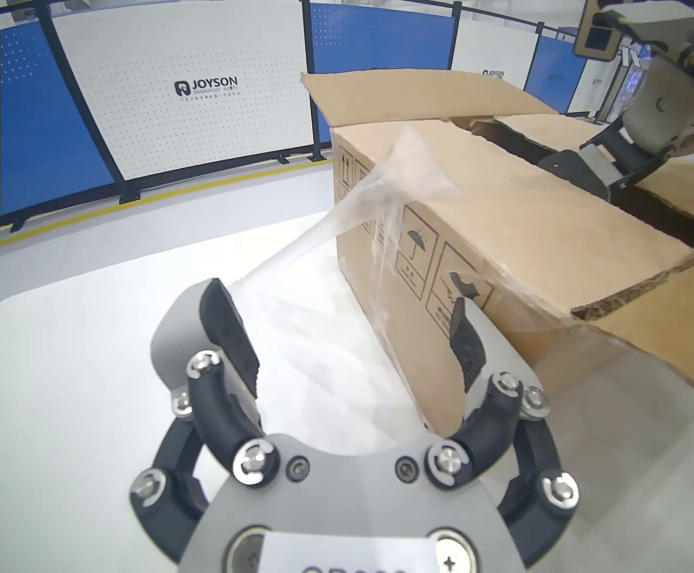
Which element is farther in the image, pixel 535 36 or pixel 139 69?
pixel 535 36

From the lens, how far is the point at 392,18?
1934 millimetres

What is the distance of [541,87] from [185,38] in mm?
3861

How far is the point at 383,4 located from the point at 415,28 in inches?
14.00

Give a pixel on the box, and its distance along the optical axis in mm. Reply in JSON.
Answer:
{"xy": [505, 218], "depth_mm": 127}

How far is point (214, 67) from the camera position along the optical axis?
5.292ft

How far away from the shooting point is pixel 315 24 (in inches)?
68.75

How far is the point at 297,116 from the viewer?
2.081m

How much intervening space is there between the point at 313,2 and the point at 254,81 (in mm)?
673

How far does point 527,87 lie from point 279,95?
2997 mm

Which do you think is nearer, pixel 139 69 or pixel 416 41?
pixel 139 69

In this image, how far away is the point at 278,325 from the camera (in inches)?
10.75

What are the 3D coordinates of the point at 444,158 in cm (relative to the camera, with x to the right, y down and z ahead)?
(6.4, -9.1, 18.0)

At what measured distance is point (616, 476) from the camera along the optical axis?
0.565 feet

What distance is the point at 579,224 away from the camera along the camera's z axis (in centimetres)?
12.6

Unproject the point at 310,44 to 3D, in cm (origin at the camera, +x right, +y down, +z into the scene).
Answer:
(-31.8, -178.6, 181.3)

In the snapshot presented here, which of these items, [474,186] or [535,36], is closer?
[474,186]

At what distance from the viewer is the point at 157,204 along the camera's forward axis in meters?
1.749
